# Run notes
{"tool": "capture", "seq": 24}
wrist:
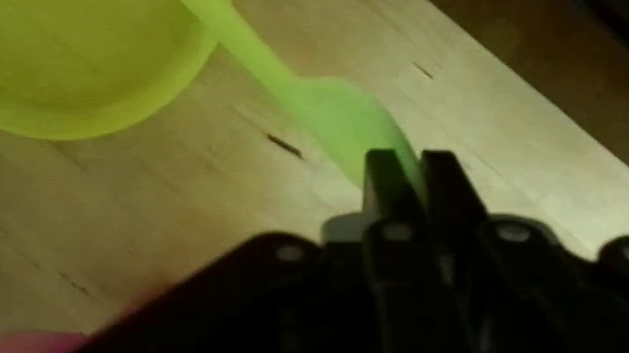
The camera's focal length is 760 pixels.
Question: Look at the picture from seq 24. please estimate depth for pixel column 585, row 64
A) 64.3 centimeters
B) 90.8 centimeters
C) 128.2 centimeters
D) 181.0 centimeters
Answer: C)

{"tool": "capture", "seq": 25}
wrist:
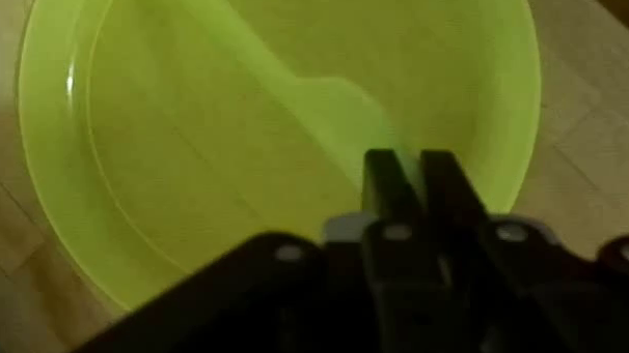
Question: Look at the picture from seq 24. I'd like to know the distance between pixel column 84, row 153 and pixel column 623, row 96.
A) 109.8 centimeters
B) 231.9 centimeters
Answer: A)

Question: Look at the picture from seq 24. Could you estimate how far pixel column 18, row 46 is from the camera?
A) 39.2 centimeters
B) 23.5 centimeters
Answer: A)

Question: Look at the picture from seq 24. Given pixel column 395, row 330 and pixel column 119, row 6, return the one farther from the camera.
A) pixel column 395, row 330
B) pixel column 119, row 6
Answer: B)

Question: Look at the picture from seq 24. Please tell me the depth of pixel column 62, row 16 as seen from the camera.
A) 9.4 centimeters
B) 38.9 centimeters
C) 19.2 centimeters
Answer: B)

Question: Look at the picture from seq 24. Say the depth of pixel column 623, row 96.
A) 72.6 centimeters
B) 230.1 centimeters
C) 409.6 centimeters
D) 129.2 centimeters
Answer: D)

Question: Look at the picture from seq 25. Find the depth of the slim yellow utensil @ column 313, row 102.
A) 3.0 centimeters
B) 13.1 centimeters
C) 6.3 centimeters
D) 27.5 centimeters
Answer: D)

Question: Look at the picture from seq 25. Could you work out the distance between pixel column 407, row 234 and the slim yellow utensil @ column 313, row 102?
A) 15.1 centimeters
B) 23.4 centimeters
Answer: A)

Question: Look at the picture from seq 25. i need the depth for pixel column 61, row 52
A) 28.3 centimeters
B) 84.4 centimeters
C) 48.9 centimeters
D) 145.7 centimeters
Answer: A)

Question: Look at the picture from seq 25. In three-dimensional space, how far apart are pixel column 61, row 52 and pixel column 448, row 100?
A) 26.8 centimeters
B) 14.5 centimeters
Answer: B)

